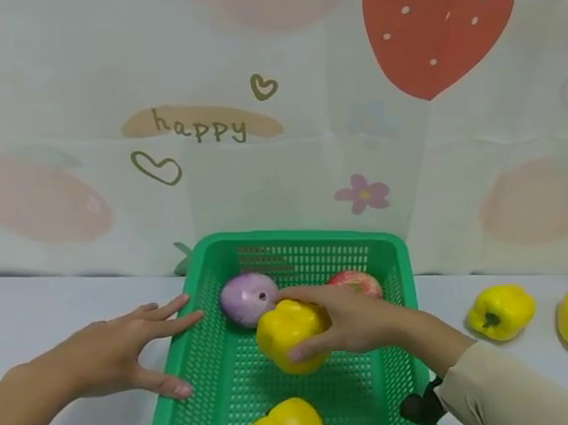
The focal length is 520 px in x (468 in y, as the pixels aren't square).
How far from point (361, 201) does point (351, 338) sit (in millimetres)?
253

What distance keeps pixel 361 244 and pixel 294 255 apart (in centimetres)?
9.1

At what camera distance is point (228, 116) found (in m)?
0.559

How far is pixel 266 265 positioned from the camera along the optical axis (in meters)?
0.717

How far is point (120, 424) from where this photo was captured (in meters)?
0.609

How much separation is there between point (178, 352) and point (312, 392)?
0.575 feet

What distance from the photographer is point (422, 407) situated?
1.431ft

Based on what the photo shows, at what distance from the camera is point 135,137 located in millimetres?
597

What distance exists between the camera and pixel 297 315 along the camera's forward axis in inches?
20.83

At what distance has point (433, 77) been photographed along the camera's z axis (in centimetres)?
49.7

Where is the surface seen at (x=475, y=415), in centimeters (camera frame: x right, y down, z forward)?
(14.4, 17.4, 37.3)

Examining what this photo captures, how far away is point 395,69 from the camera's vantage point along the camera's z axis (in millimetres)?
508

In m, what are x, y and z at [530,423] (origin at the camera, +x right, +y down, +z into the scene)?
(0.165, 0.161, 0.324)

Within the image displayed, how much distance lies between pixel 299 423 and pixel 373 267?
0.830 feet

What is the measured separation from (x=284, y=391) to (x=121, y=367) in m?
0.231

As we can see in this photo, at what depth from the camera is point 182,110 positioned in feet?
1.831

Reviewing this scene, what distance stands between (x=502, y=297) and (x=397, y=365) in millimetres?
172

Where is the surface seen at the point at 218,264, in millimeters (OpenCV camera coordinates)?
(-81, 75, 697)
